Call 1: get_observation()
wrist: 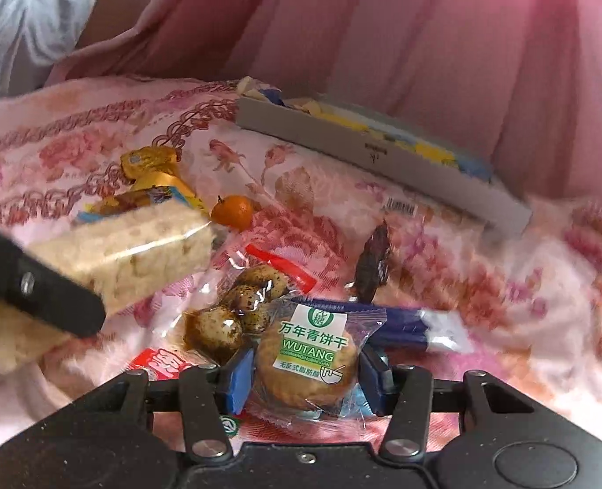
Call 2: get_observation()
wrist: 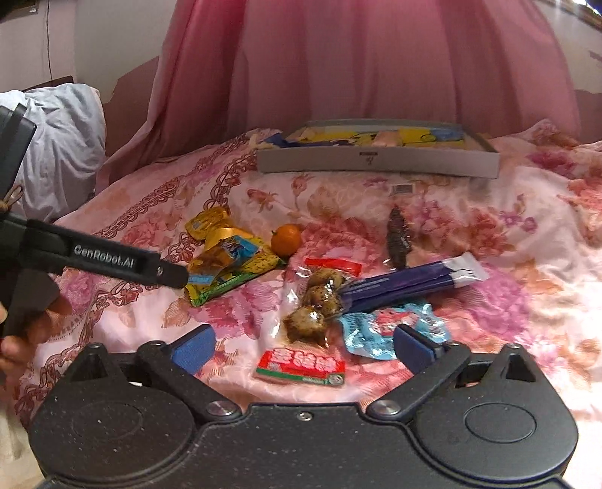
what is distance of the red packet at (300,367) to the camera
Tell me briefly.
Close to 7.3 inches.
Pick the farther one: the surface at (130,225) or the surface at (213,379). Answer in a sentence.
I'd go with the surface at (130,225).
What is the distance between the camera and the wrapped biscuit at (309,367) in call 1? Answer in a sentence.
It's 4.9 inches away.
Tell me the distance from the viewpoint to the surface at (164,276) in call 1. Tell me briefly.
Roughly 5.8 inches from the viewpoint.
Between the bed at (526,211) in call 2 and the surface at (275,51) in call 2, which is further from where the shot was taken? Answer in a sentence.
The more distant is the surface at (275,51) in call 2.
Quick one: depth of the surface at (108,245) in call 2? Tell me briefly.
4.8 inches, roughly.
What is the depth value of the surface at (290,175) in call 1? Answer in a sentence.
It's 12.6 inches away.
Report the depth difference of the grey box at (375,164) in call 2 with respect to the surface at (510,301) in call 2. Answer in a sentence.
The grey box at (375,164) in call 2 sits 5.0 inches further back.
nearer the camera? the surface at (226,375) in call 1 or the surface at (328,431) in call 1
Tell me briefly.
the surface at (226,375) in call 1
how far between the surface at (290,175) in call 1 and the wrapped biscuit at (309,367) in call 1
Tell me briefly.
About 9.0 inches.
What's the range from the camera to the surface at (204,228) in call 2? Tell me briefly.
Depth: 14.4 inches.
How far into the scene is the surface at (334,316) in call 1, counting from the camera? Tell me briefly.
Roughly 5.4 inches.
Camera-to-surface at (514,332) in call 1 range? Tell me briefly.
Close to 10.1 inches.
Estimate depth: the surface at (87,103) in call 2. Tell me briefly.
Roughly 19.8 inches from the viewpoint.
